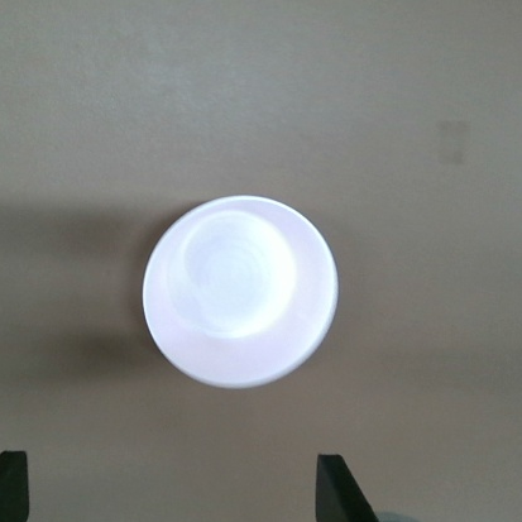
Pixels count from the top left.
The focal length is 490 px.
1. Can you tell whether the white bowl is broader than 2 inches?
yes
